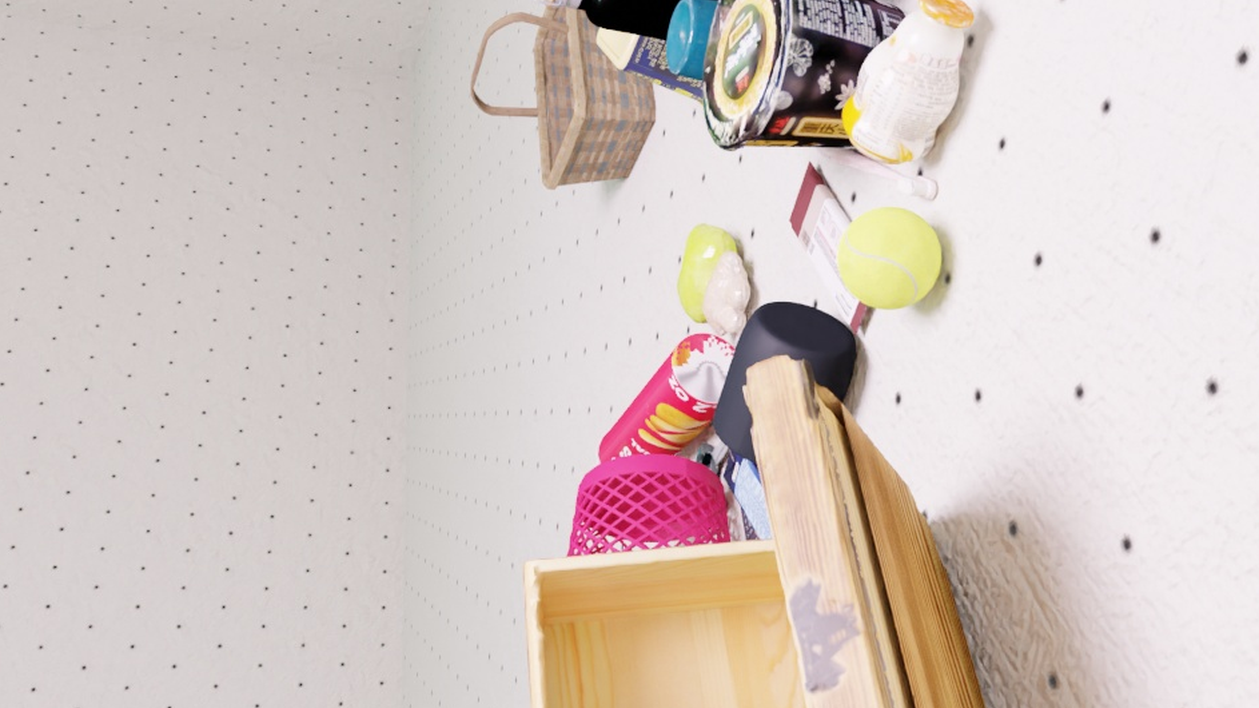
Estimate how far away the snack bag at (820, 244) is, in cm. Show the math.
Edges: (801, 181), (871, 314)
True span parallel to the image plane ≈ 11.1 cm
Apparent span = √((871 − 801)² + (314 − 181)²) = 150 px
Focal length ≈ 1230 px
Distance = focal length × true span / apparent span = 1230 × 11.1 / 150 = 91.0 cm
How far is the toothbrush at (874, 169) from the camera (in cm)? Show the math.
Edges: (824, 151), (938, 193)
True span parallel to the image plane ≈ 8.6 cm
Apparent span = √((938 − 824)² + (193 − 151)²) = 121 px
Distance = focal length × true span / apparent span = 1230 × 8.6 / 121 = 87.4 cm
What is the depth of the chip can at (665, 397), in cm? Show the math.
Edges: (710, 333), (606, 462)
True span parallel to the image plane ≈ 15.3 cm
Apparent span = √((710 − 606)² + (462 − 333)²) = 166 px
Distance = focal length × true span / apparent span = 1230 × 15.3 / 166 = 113.4 cm
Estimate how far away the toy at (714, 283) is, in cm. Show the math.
Edges: (714, 225), (714, 333)
True span parallel to the image plane ≈ 9.5 cm
Apparent span = 333 − 225 = 108 px
Distance = focal length × true span / apparent span = 1230 × 9.5 / 108 = 108.2 cm
